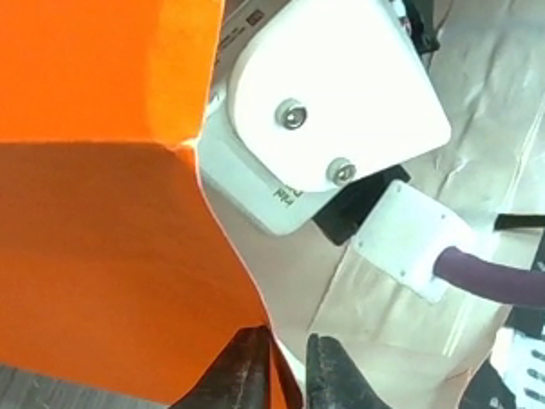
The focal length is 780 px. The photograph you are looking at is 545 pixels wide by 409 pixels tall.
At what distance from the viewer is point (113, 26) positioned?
0.12 m

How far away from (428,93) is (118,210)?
0.07 metres

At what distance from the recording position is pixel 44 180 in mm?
121

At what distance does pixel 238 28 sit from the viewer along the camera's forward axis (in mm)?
148

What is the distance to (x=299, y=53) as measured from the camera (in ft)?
0.46

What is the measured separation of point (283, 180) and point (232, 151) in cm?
1.1

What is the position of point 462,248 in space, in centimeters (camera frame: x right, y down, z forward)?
(3.9, 0.9, 15.9)

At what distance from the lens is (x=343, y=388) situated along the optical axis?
108 millimetres

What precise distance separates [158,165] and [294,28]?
0.04 metres

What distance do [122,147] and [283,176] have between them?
0.05m

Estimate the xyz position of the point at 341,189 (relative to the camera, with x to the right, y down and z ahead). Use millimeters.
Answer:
(14, -3, 163)

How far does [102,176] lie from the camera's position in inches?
4.52

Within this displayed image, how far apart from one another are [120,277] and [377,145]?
5.5cm

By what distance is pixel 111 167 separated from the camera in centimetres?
11.1

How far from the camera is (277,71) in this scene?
0.463 ft

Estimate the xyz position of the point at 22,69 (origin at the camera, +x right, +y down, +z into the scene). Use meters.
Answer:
(-0.037, -0.020, 0.118)

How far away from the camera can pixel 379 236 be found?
0.16m
